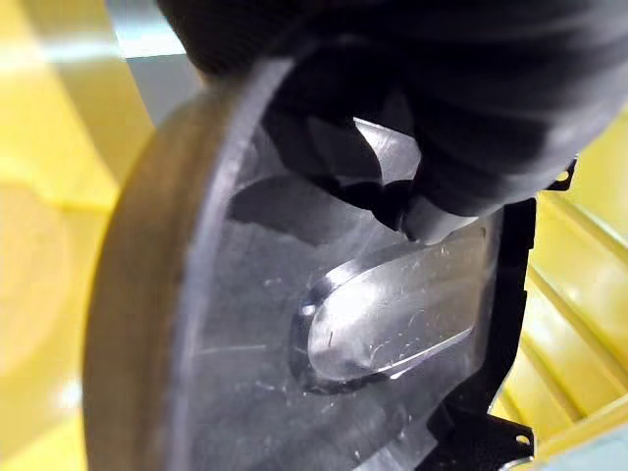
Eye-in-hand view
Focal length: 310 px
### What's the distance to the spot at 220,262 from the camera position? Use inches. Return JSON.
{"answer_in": 4.5}

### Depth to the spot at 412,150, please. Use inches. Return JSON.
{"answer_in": 5.1}

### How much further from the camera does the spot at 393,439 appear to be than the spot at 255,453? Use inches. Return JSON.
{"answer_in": 3.6}

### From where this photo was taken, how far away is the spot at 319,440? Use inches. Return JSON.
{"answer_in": 6.6}

